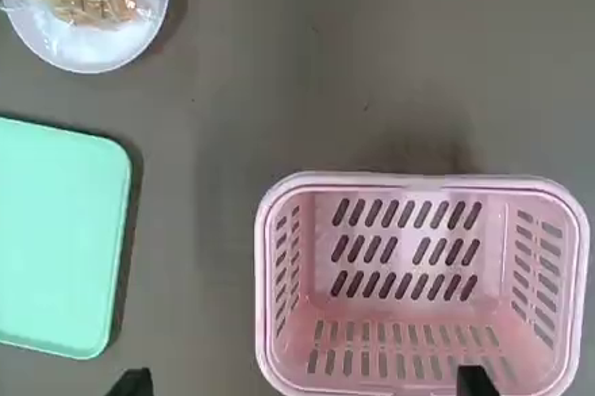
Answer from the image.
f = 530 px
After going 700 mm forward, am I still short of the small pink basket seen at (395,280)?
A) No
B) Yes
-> A
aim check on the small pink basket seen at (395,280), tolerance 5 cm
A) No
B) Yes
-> A
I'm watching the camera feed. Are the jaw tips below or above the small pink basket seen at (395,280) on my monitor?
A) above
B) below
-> B
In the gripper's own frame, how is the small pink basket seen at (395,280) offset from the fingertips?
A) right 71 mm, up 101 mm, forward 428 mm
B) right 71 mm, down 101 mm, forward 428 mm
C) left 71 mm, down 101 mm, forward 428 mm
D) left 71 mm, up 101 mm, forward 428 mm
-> B
